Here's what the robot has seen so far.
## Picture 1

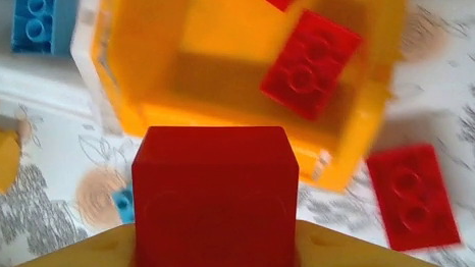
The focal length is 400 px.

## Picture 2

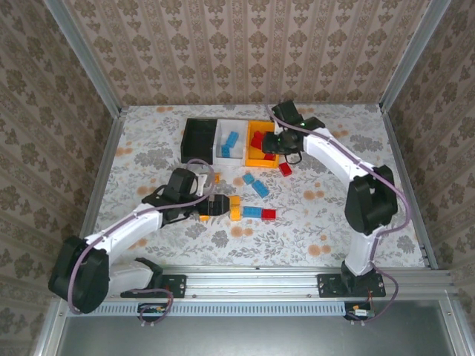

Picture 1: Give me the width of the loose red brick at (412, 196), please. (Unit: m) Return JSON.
{"answer_m": 0.031}
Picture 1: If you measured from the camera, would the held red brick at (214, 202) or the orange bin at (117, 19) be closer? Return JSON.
{"answer": "held red brick"}
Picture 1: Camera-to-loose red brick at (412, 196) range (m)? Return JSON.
{"answer_m": 0.190}
